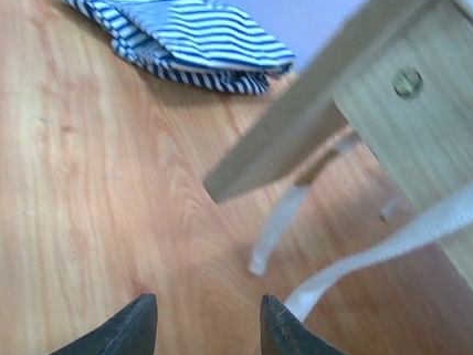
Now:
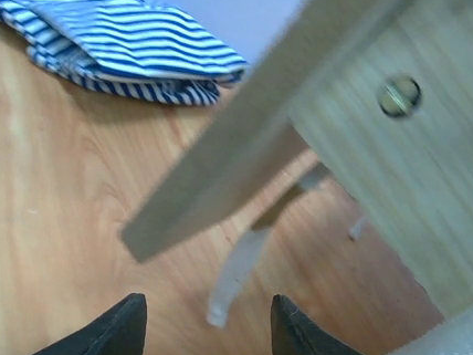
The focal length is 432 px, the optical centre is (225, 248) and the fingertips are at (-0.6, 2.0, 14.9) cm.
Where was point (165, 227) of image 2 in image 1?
[238, 174]
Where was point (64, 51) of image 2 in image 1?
[142, 44]
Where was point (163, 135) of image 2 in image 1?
[219, 118]
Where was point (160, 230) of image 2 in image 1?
[235, 176]
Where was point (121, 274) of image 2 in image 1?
[187, 226]
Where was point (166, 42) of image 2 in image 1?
[226, 37]
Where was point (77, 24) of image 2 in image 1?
[154, 21]
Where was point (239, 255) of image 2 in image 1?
[281, 209]
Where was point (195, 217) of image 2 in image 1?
[258, 171]
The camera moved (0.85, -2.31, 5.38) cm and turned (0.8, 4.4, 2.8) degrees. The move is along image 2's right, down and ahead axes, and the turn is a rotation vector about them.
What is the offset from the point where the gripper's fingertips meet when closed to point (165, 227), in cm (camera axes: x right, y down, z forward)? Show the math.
Same point in image 1: (238, 174)
Lens distortion: small
Without the rotation = (238, 174) rotated by (-0.8, -4.4, -2.8) degrees = (201, 180)
Disparity in y = 180 - 227 = -47 px
Pixels from centre = 180 - 248 = -68 px
Depth = (focal length · move down - pixels from centre · move ahead) / disparity = (432 · (-2.31) - (-68) · 5.38) / (-47) = (-997.92 - (-365.84)) / (-47) = -632.08 / (-47) = 13.4 cm
Right of the camera = (x - centre x) · depth / focal length = (165 - 225) · 13.4 / 432 = -1.9 cm
Down from the camera = (y - centre y) · depth / focal length = (227 - 248) · 13.4 / 432 = -0.7 cm
Offset = (right, down, depth) - fingertips = (-1.9, -0.7, 13.4) - (-0.6, 2.0, 14.9) = (-1.3, -2.7, -1.5) cm
Would the fingertips close on that exact spot? no
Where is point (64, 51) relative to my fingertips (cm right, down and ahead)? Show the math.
Same point in image 1: (142, 44)
Lens distortion: small
Without the rotation = (142, 44) rotated by (-0.8, -4.4, -2.8) degrees = (98, 53)
Disparity in x = 98 - 64 = 34 px
Pixels from centre = 98 - 225 = -127 px
Depth = (focal length · move right - pixels from centre · move ahead) / disparity = (432 · 0.85 - (-127) · 5.38) / 34 = (367.2 - (-683.26)) / 34 = 1050.46 / 34 = 30.9 cm
Right of the camera ≈ -11.7 cm
Down from the camera ≈ -14.2 cm
Offset = (right, down, depth) - fingertips = (-11.7, -14.2, 30.9) - (-0.6, 2.0, 14.9) = (-11.1, -16.2, 16.0) cm
Would the fingertips close on that exact spot? no
